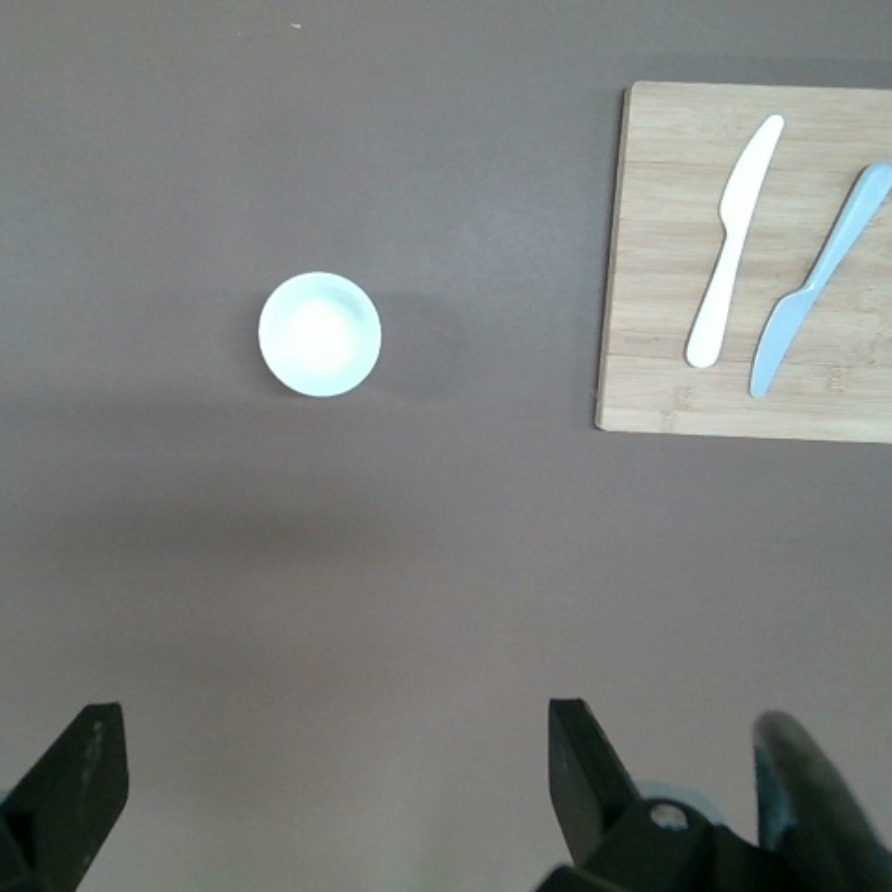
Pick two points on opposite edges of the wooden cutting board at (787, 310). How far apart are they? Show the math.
True size: about 23.8 cm
Endpoints: (783, 439), (795, 88)
Size in pixels = sqrt((795 - 783)^2 + (439 - 88)^2) = 351 px
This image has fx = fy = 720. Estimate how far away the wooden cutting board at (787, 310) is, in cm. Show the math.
Depth = focal length * true size / size in pixels = 720 * 23.8 / 351 = 48.8 cm
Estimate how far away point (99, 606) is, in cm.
56.4
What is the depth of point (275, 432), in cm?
53.8
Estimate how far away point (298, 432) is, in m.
0.538
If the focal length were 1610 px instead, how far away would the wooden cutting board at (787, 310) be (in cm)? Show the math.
Depth = focal length * true size / size in pixels = 1610 * 23.8 / 351 = 109.2 cm
